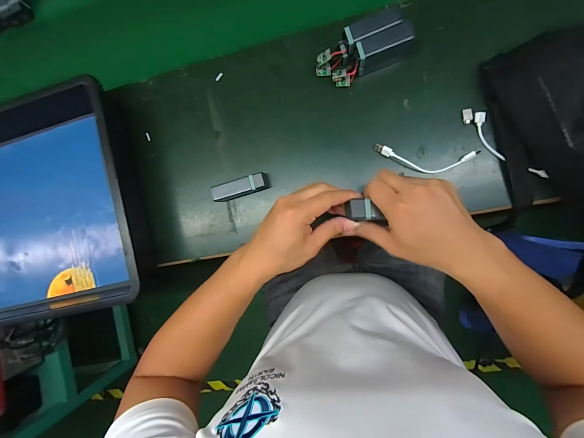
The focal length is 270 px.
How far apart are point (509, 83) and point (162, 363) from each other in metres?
0.577

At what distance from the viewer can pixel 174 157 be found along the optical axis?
473 mm

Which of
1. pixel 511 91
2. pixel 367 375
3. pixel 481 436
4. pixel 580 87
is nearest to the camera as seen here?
pixel 481 436

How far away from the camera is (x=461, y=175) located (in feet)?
1.285

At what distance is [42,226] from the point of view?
0.514m

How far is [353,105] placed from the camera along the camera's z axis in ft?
1.374

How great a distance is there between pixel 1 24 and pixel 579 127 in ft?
3.206

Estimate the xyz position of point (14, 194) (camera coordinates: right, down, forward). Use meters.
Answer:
(-0.541, -0.048, 0.517)

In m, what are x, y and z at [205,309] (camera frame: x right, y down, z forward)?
(-0.108, 0.113, 0.332)

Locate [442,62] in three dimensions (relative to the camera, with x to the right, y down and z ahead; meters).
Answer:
(0.224, -0.232, 0.395)

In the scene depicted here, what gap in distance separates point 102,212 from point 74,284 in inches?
5.87

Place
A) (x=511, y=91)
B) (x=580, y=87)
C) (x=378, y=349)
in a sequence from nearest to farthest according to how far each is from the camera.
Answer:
1. (x=378, y=349)
2. (x=580, y=87)
3. (x=511, y=91)

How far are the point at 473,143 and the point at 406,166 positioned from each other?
10.2 cm

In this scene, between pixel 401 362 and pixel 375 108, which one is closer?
pixel 401 362

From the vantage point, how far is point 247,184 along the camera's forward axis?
0.425 metres

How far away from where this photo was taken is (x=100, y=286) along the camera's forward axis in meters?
0.500

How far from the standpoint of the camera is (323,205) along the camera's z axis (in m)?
0.301

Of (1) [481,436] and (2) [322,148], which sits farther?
(2) [322,148]

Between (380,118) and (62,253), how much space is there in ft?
2.076

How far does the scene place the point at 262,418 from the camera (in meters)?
0.212

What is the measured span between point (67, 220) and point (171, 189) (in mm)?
207

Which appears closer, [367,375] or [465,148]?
[367,375]

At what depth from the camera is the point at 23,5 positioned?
51.4cm
